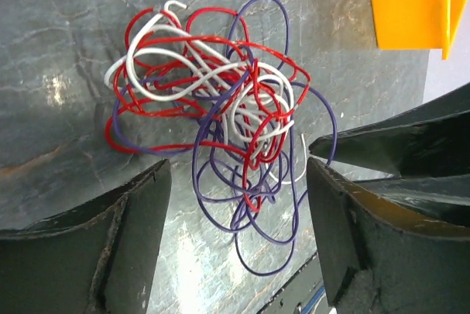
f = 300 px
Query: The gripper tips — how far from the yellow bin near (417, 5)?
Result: Around 295 mm to the yellow bin.
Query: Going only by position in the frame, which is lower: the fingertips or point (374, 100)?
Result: The fingertips are lower in the frame.
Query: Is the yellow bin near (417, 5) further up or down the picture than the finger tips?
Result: The yellow bin near (417, 5) is further up in the picture.
